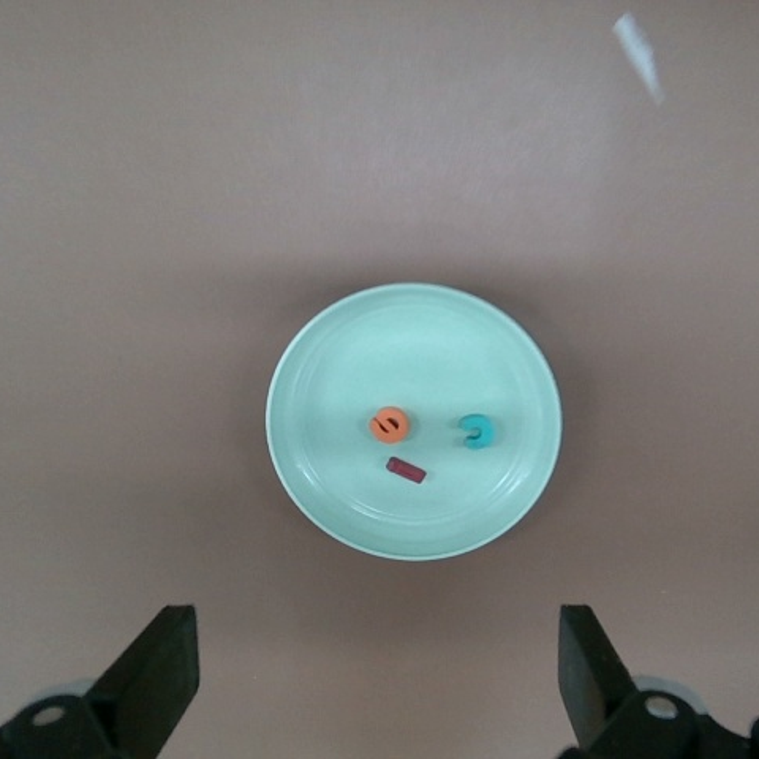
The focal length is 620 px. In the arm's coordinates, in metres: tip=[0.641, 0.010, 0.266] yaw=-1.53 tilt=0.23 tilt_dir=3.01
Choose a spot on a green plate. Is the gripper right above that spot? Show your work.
Green plate: pixel (434, 351)
Going straight down, the gripper lands at: (419, 355)
Gap right in the picture ≈ 0.010 m
Gap up in the picture ≈ 0.003 m
Picture right, in the arm's axes = (cos(yaw), sin(yaw)) = (cos(-1.53), sin(-1.53)) = (0.041, -0.999)
Picture up, in the arm's axes = (-sin(yaw), cos(yaw)) = (0.999, 0.041)
Move = gap right · picture right + gap up · picture up = 0.010 · (0.041, -0.999) + 0.003 · (0.999, 0.041) = (0.003, -0.010) m
Target = tip + move = (0.641, 0.010) + (0.003, -0.010) = (0.644, 0.000) m
Distance to move = √(0.003² + (-0.010)²) = 0.010 m
Lined up (within 0.02 m)? 0.010 < 0.02, so yes
